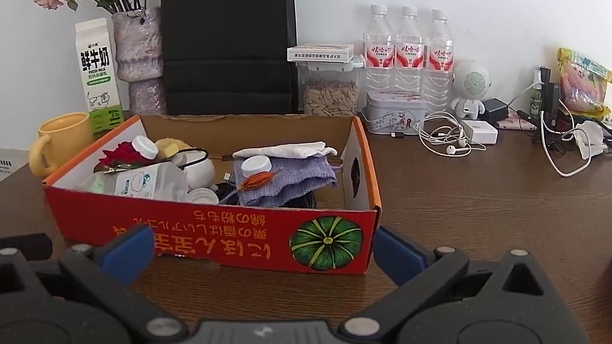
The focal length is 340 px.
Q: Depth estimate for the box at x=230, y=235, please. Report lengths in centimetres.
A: About 27.1 cm
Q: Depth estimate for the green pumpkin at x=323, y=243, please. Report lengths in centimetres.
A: About 25.9 cm
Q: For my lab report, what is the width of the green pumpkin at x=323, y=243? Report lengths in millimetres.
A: About 58 mm
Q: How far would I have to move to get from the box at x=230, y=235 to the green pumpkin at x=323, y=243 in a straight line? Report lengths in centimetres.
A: About 7.6 cm
